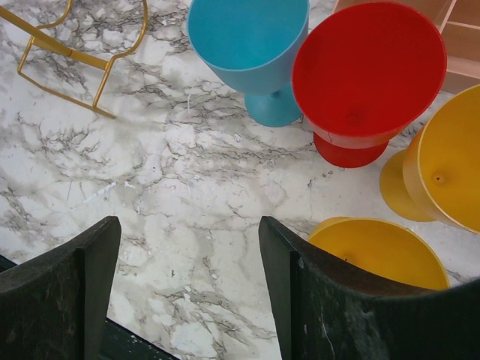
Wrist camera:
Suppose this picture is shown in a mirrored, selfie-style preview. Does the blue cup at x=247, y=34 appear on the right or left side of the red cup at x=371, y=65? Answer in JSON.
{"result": "right"}
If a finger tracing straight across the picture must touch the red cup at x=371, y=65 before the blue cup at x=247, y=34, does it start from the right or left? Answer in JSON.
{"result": "right"}
